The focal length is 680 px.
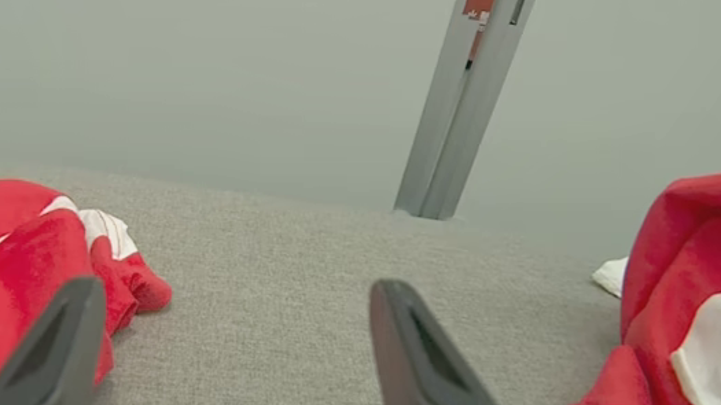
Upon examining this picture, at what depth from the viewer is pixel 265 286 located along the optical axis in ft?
1.138

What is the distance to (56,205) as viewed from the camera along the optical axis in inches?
11.40

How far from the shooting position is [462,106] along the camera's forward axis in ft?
2.572

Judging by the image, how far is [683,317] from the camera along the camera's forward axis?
0.329m

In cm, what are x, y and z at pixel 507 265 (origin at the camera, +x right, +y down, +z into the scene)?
(9.0, 4.1, 44.7)

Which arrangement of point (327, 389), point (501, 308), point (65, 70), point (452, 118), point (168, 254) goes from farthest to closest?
point (452, 118), point (65, 70), point (501, 308), point (168, 254), point (327, 389)

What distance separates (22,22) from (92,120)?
12.3 centimetres

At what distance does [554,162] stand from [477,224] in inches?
4.23

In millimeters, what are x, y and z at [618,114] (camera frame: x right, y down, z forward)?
(276, -94, 814)

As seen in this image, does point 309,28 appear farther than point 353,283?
Yes

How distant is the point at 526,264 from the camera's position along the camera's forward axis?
45.9cm

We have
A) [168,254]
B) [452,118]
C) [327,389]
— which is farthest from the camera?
[452,118]

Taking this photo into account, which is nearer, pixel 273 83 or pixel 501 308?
pixel 501 308

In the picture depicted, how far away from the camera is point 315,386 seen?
286mm

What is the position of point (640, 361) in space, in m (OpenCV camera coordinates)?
(0.122, 0.072, 0.322)

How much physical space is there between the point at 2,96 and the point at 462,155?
1.705 ft

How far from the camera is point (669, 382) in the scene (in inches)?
11.95

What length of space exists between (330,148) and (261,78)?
0.112 metres

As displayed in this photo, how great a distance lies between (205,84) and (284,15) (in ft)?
0.358

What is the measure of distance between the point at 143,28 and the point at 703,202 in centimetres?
54.2

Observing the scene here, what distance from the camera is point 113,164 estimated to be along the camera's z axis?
73.7 centimetres

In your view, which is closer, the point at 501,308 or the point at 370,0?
the point at 501,308

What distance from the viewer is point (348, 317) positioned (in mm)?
339
